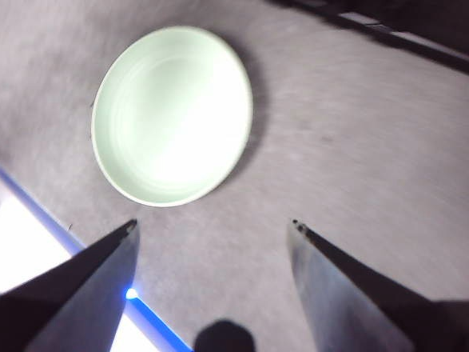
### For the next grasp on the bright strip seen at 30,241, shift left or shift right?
left

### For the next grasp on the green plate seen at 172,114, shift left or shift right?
left

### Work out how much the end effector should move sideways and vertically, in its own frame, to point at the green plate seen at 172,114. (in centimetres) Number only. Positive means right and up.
-5.4, -3.0

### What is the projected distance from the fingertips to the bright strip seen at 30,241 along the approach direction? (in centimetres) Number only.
29.2

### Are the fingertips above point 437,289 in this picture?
yes

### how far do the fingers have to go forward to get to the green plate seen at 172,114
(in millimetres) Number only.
292

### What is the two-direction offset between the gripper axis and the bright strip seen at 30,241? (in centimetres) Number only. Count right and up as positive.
-24.9, -20.2

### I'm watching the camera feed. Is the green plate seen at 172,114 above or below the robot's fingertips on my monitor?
above

